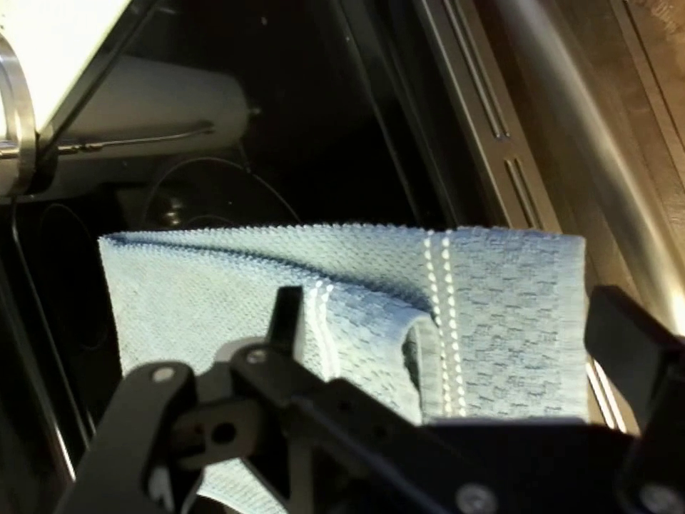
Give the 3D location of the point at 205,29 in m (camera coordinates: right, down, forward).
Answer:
(-0.085, -0.141, 0.328)

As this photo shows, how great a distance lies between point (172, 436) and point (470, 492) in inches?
2.31

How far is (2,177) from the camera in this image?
0.548m

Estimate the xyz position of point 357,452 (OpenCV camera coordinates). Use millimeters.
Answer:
(2, 31, 82)

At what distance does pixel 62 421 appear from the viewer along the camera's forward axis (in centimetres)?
58.2

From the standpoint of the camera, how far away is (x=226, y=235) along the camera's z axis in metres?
0.340

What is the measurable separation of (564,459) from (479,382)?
157 millimetres

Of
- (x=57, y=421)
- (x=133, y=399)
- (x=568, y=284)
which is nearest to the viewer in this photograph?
(x=133, y=399)

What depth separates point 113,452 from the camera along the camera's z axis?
88 millimetres

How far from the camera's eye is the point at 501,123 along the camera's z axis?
292 mm

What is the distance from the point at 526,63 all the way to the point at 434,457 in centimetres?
23.6

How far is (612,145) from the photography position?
25.9 centimetres

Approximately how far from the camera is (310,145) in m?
0.291

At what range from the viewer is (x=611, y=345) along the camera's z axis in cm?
14.3

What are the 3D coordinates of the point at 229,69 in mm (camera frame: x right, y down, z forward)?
(-69, -114, 321)

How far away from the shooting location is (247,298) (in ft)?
1.071

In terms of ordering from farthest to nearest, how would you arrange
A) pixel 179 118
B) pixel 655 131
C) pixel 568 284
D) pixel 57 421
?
pixel 655 131 > pixel 57 421 > pixel 179 118 > pixel 568 284

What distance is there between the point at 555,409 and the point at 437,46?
7.11 inches

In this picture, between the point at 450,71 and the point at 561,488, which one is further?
the point at 450,71

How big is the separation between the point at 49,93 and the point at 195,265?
0.270 meters

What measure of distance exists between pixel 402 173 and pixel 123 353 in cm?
29.4

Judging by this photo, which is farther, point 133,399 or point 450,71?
point 450,71

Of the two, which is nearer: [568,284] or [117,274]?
[568,284]
